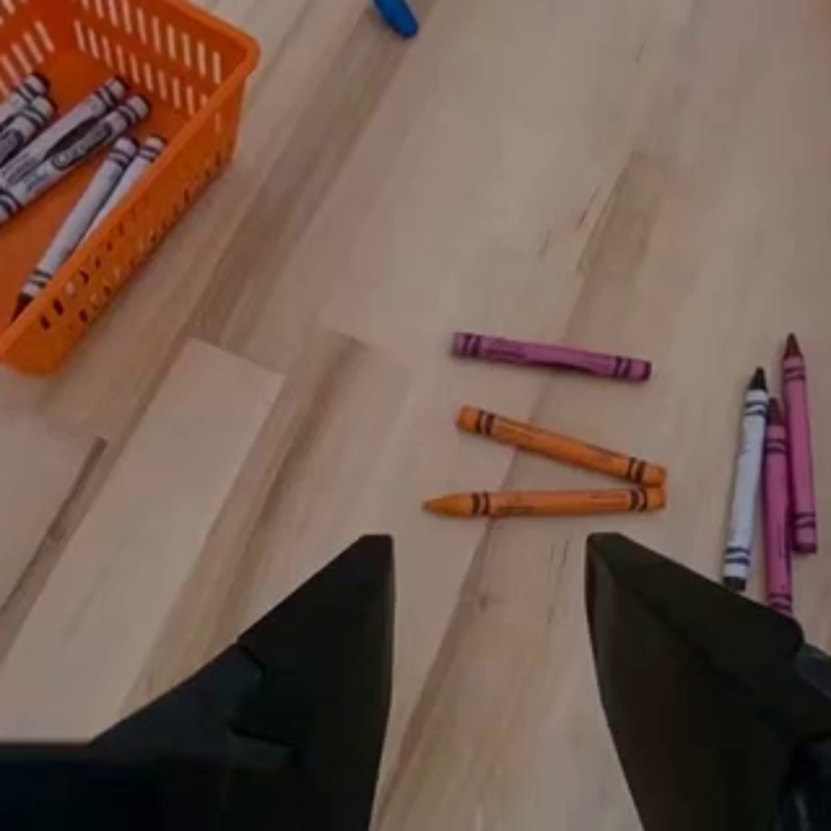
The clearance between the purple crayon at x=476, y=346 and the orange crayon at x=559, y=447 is 2 cm.
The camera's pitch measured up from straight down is 19 degrees.
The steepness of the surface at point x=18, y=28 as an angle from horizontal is 78 degrees.
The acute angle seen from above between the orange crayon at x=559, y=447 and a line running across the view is 17 degrees.
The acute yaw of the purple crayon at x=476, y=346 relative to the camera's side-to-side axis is 8 degrees.
